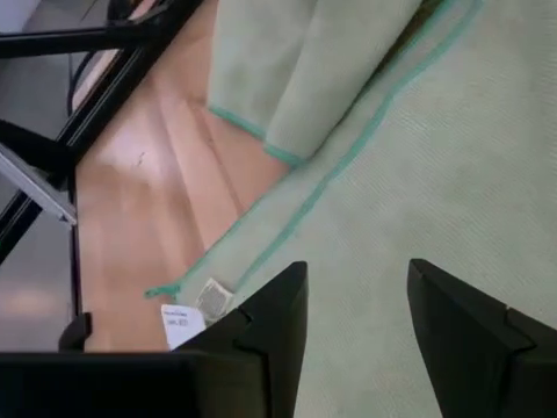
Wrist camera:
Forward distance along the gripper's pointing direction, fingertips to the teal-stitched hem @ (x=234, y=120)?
The teal-stitched hem @ (x=234, y=120) is 220mm ahead.
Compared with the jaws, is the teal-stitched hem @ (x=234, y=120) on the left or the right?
Left, I think.
